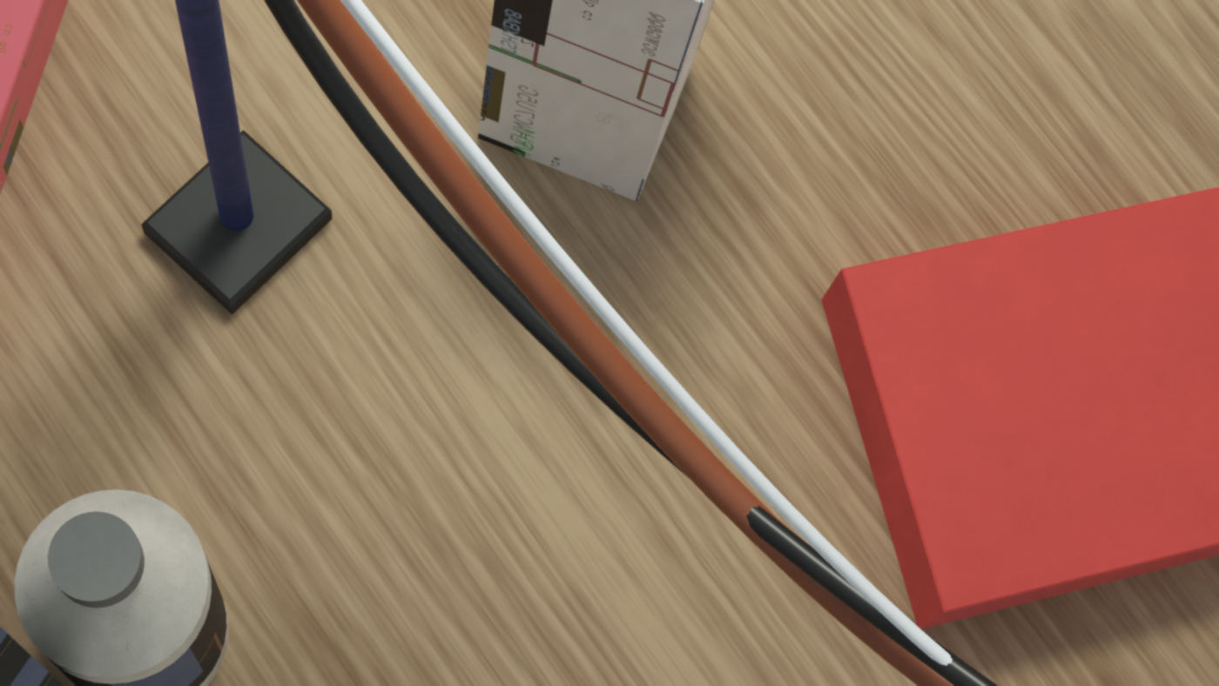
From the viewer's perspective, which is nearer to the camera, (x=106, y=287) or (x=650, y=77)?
(x=650, y=77)

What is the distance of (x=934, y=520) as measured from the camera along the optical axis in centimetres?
85.6

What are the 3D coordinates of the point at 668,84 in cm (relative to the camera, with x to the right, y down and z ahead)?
(2.2, -9.8, 81.0)

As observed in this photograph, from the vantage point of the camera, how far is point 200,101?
762mm

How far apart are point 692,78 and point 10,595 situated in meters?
0.36

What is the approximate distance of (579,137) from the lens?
887mm

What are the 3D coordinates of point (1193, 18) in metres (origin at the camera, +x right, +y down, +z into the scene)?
(0.269, -0.149, 0.983)

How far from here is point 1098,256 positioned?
35.27 inches

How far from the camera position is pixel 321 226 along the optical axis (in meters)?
0.91

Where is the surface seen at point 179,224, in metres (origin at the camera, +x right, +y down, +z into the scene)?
(-0.179, -0.050, 0.889)

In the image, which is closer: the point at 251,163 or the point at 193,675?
the point at 193,675

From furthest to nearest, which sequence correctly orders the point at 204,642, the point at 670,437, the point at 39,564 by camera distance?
1. the point at 204,642
2. the point at 39,564
3. the point at 670,437

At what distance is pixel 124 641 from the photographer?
0.73m

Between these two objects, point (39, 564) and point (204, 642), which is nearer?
point (39, 564)

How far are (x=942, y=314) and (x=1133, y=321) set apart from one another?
81 millimetres

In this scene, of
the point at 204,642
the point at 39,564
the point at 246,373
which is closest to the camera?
the point at 39,564

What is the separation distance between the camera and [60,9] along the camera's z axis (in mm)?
918

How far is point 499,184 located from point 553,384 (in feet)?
0.97

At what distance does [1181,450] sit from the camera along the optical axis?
34.45 inches

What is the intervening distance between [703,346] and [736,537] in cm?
8.4

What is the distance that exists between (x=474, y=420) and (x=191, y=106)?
0.605 ft

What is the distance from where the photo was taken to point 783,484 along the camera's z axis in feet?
2.95

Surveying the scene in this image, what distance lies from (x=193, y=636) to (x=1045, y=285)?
0.38 metres
